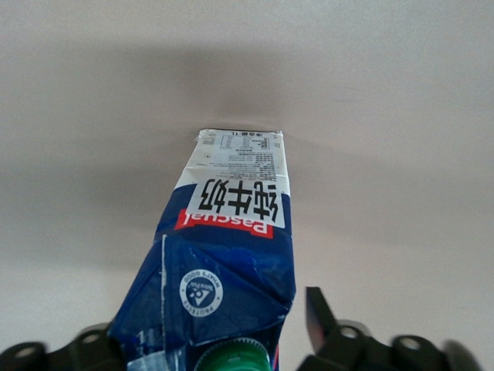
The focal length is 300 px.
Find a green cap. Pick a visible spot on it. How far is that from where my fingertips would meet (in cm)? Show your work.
Where the fingertips would meet: at (229, 295), depth ~ 16.4 cm
Green cap: at (241, 353), depth ~ 10.5 cm
Forward = object depth - fingertip depth = 10.5 - 16.4 = -5.9 cm
Right of the fingertips ~ 0.8 cm
Down from the fingertips ~ -0.1 cm
Straight-line distance = sqrt(forward**2 + right**2 + down**2) = sqrt((-5.9)**2 + 0.8**2 + (-0.1)**2) = 6.0 cm
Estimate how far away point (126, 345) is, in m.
0.105
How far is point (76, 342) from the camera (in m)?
0.106
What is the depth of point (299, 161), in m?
0.277
